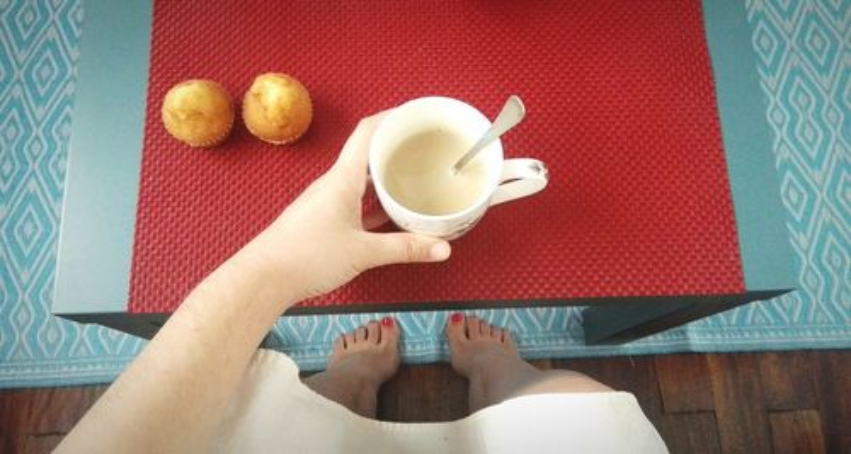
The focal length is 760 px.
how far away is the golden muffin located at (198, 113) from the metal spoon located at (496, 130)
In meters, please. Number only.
0.229

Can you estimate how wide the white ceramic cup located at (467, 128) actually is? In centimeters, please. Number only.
9.3

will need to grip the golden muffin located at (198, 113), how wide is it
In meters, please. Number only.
0.054

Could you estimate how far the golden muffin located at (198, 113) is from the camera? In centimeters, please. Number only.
56.2

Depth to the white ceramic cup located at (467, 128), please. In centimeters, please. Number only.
52.5

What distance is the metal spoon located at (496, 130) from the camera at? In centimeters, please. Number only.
48.5

